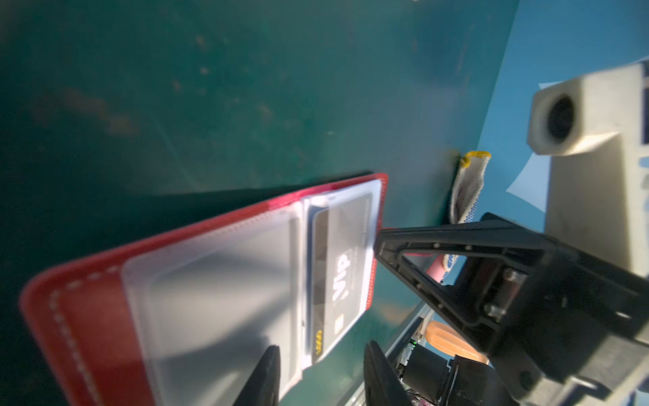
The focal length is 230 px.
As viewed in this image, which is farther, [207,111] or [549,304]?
[549,304]

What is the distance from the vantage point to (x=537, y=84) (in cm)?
44.8

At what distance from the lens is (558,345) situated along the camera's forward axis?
102mm

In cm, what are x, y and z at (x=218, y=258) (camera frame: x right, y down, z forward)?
(-3.3, 1.3, 7.4)

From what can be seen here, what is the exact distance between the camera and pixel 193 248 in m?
0.067

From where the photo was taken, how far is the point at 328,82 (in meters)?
0.096

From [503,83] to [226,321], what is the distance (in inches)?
25.23

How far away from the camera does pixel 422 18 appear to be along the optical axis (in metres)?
0.143

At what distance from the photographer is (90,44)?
0.145 ft

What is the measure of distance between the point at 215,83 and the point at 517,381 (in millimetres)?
172

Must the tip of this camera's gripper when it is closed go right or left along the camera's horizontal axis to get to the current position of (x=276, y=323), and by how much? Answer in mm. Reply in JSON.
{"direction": "left", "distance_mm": 20}

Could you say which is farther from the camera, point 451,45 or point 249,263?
point 451,45

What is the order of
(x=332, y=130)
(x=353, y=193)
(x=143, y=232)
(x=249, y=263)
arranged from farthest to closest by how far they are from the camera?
(x=353, y=193) > (x=332, y=130) > (x=249, y=263) > (x=143, y=232)

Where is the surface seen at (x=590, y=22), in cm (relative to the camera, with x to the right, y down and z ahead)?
(48.1, -32.2, 40.7)

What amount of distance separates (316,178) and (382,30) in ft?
0.260

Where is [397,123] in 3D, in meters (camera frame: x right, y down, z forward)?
(0.052, -0.058, 0.155)

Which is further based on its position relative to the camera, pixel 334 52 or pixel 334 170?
pixel 334 170

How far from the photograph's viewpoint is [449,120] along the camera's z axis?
0.843 ft

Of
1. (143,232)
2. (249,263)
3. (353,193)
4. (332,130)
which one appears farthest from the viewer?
(353,193)

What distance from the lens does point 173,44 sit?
5.3 cm

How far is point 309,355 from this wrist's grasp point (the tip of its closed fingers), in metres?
0.045

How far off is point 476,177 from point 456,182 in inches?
1.23

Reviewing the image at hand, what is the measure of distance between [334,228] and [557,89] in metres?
0.122

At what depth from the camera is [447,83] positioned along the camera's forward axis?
213 mm

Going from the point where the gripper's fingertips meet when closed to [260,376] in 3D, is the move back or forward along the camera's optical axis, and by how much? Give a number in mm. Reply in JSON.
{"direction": "back", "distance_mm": 22}

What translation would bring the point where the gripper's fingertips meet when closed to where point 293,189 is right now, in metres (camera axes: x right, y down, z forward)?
(-0.012, -0.060, 0.001)
